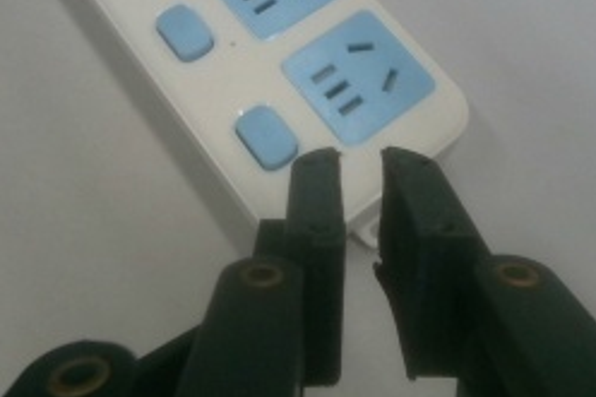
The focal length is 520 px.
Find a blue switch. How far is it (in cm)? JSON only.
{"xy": [181, 27], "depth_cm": 15.4}
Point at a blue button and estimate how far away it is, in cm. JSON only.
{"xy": [263, 131], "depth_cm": 14.6}
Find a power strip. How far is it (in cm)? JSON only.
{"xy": [287, 68], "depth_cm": 15.3}
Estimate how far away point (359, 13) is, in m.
0.160
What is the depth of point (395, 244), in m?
0.087
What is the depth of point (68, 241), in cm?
16.3
